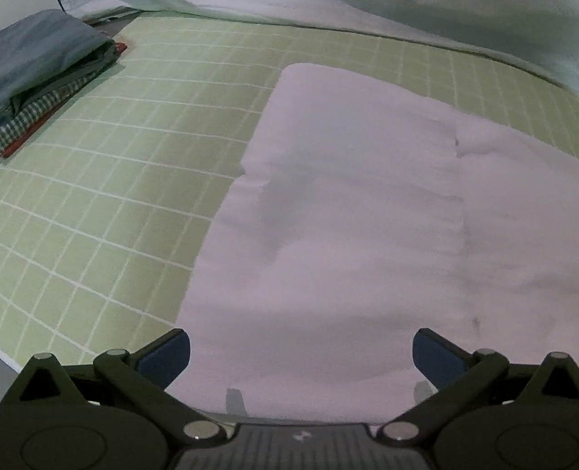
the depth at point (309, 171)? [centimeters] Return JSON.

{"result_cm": 27.3}

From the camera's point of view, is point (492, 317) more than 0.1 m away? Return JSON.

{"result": true}

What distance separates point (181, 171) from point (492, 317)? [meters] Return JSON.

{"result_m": 0.305}

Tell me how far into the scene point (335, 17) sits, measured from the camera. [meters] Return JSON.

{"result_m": 0.477}

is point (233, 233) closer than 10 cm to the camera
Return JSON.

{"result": false}

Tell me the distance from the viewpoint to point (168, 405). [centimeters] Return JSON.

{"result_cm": 6.8}

